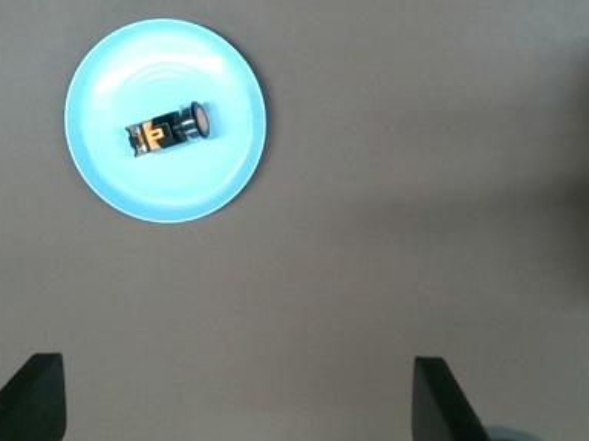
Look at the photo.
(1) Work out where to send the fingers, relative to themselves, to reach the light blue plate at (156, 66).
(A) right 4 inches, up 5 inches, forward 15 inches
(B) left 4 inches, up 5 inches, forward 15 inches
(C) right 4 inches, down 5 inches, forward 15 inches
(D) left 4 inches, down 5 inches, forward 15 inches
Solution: B
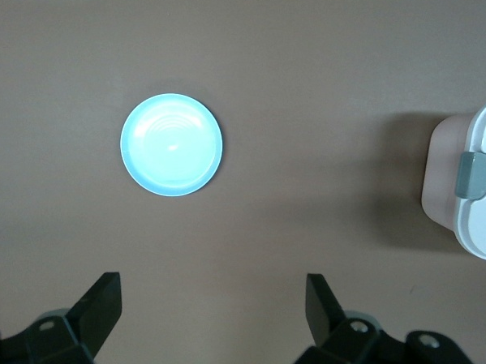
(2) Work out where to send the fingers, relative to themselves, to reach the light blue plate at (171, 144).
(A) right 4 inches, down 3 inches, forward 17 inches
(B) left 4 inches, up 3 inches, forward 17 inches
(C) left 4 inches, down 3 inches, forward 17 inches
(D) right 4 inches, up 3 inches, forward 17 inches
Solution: B
